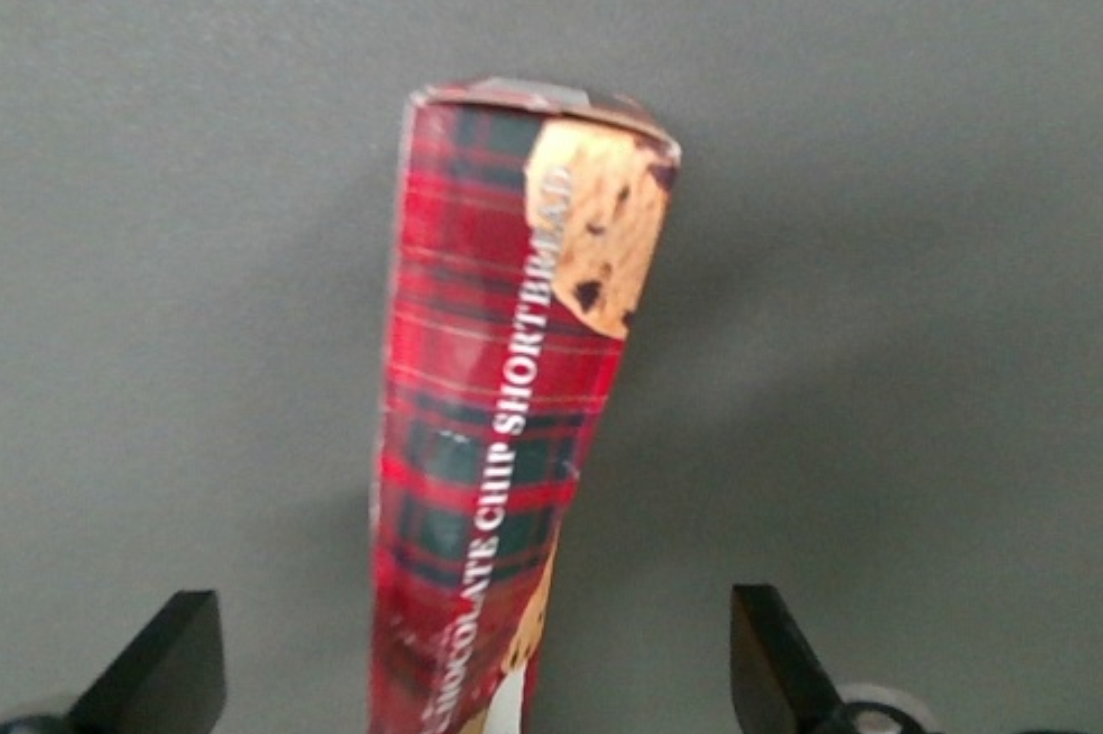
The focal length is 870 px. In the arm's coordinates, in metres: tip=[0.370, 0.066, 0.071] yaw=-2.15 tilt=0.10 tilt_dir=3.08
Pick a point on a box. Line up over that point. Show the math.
Box: pixel (506, 438)
Going straight down, the gripper lands at: (469, 591)
Error right in the picture ≈ 0.008 m
Error up in the picture ≈ 0.040 m
Picture right, in the arm's axes = (cos(yaw), sin(yaw)) = (cos(-2.15), sin(-2.15)) = (-0.547, -0.837)
Picture up, in the arm's axes = (-sin(yaw), cos(yaw)) = (0.837, -0.547)
Move = error right × picture right + error up × picture up = 0.008 × (-0.547, -0.837) + 0.040 × (0.837, -0.547) = (0.029, -0.029) m
Target = tip + move = (0.370, 0.066) + (0.029, -0.029) = (0.399, 0.037) m
Distance to move = √(0.029² + (-0.029)²) = 0.041 m
Lined up already (within 0.02 m)? 0.041 ≥ 0.02, so no
